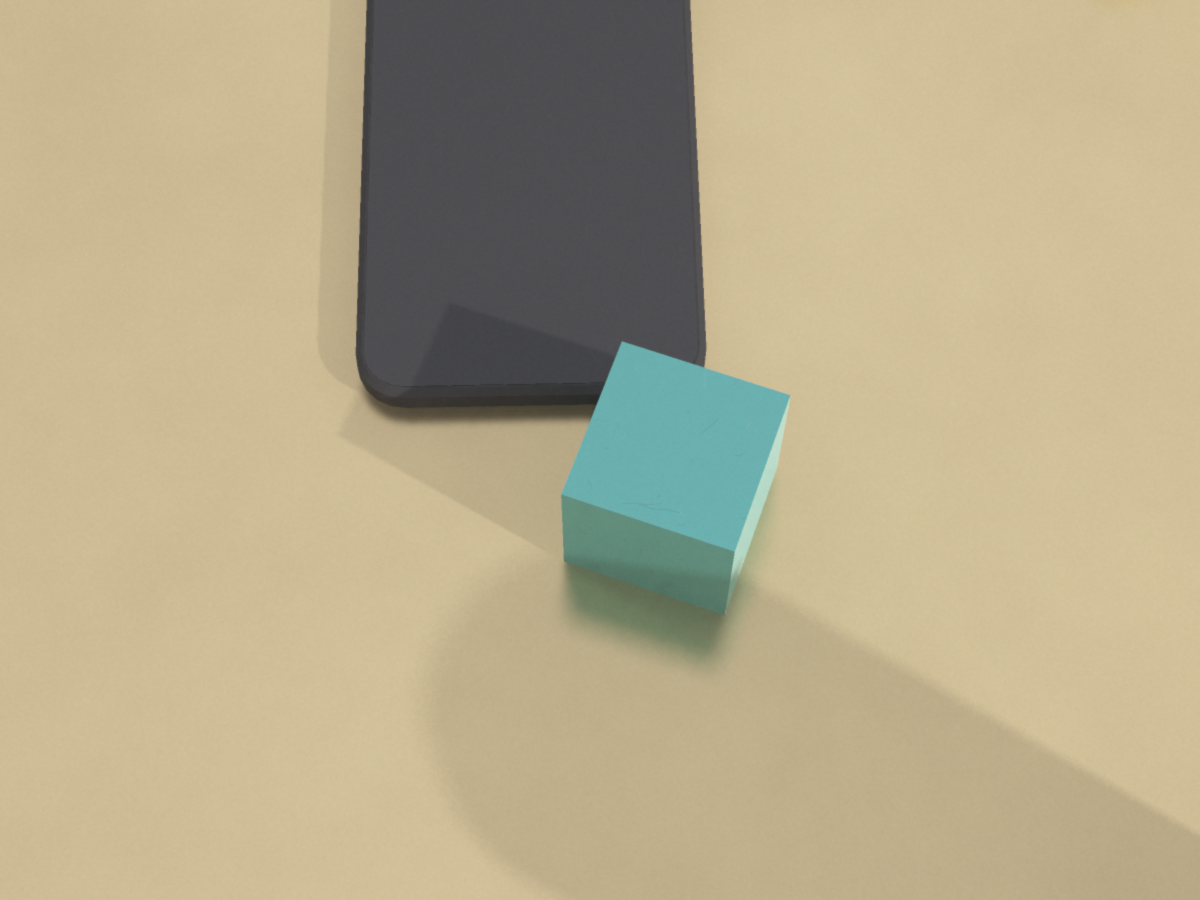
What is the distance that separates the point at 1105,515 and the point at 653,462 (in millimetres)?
104

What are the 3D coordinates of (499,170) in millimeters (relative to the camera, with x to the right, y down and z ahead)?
(-23, -63, 477)

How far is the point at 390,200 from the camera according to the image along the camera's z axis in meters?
0.474

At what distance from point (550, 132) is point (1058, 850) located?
19.4cm

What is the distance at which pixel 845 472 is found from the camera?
0.455 meters

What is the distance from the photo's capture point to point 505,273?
46.6 cm

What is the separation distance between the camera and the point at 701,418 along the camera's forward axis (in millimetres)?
420

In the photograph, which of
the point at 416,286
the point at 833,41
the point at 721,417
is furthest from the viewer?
the point at 833,41

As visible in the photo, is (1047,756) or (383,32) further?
(383,32)

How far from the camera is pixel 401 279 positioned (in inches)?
18.32

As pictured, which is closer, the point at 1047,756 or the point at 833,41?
the point at 1047,756

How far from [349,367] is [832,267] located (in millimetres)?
111

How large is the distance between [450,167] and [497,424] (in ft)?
0.204

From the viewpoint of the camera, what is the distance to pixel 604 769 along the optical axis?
427 millimetres

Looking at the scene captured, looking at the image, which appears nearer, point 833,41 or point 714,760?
point 714,760

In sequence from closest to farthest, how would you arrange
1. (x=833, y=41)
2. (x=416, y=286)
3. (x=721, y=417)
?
(x=721, y=417) → (x=416, y=286) → (x=833, y=41)

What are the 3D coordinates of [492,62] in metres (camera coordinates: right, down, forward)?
(-0.025, -0.090, 0.489)

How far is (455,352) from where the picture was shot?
45.8 centimetres

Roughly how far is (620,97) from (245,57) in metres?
0.091

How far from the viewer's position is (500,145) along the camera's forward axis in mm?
480

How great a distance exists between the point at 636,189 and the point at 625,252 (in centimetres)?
1.7

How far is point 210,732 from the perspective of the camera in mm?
431

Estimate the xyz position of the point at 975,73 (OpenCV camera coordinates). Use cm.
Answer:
(8.9, -8.9, 49.8)
